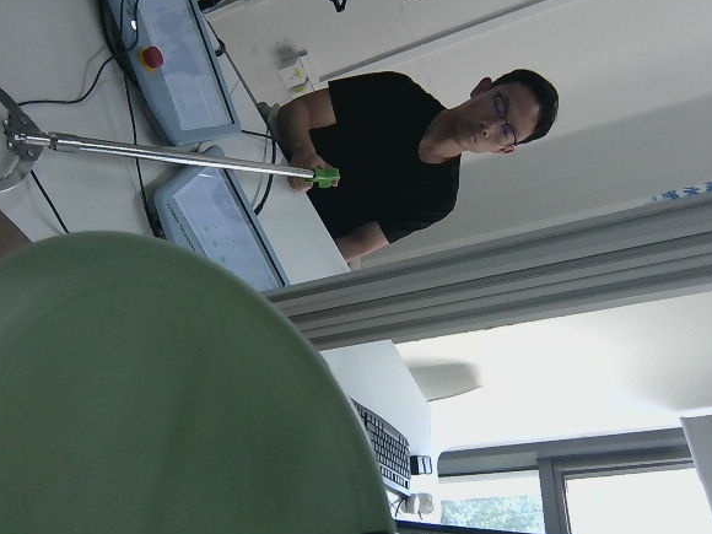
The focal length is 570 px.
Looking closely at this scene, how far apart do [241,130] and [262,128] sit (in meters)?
0.10

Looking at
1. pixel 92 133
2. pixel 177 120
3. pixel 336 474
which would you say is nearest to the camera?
pixel 336 474

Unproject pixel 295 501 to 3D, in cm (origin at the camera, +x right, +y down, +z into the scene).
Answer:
(-1.8, 7.1, 17.4)

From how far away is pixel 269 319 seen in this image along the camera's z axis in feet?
0.58

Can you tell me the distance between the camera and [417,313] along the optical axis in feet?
1.51

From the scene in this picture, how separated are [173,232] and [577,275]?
1.852 feet

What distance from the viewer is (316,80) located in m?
2.35

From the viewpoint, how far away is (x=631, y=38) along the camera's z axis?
201.4cm

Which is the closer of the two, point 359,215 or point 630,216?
point 630,216

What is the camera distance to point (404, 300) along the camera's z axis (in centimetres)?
45.5

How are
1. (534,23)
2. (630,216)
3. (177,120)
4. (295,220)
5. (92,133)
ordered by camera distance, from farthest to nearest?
(534,23) → (295,220) → (177,120) → (92,133) → (630,216)

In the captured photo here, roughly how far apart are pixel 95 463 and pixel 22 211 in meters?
0.51

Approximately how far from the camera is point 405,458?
148.3cm

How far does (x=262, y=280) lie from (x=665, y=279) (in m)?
0.69

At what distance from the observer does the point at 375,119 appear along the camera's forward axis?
4.914ft

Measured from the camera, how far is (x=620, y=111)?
2.15m

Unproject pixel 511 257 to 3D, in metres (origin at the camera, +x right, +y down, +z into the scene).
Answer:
(0.114, -0.007, 0.418)

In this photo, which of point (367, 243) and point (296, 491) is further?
point (367, 243)

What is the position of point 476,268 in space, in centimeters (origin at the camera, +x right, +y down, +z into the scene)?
(9.0, 0.1, 42.5)

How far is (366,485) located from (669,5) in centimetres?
227.6

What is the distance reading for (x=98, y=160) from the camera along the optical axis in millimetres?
720

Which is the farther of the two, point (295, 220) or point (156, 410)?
point (295, 220)

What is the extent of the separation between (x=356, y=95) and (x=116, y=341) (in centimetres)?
140.4
